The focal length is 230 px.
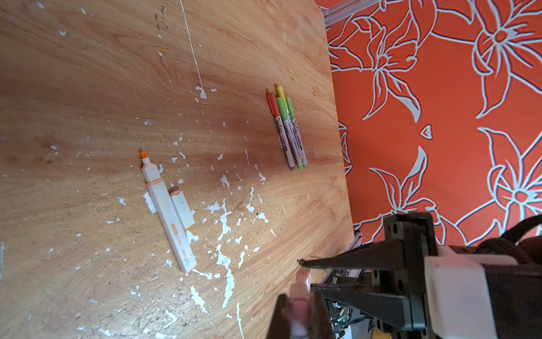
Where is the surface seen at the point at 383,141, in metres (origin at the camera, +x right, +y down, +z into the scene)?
(0.384, -0.089, 0.747)

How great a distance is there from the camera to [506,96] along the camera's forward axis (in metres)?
0.555

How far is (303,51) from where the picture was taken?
1.903 feet

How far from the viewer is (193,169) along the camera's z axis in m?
0.278

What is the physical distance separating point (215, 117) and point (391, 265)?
0.847 feet

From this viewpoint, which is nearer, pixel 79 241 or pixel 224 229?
pixel 79 241

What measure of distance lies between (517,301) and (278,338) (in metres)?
0.101

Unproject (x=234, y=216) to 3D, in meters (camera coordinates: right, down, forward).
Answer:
(-0.048, 0.060, 0.320)

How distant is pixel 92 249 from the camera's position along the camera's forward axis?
7.68 inches

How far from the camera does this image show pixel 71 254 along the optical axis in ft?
0.607

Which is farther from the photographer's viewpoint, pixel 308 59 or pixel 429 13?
pixel 429 13

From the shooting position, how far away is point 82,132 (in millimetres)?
200

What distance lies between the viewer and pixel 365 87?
0.767 meters

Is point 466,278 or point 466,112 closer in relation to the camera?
point 466,278

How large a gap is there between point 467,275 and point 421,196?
717 mm

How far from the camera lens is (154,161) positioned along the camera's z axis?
24.3 centimetres

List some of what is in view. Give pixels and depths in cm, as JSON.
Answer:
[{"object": "orange-tipped pen", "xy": [168, 211], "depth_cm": 23.8}]

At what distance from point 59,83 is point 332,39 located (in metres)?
0.830
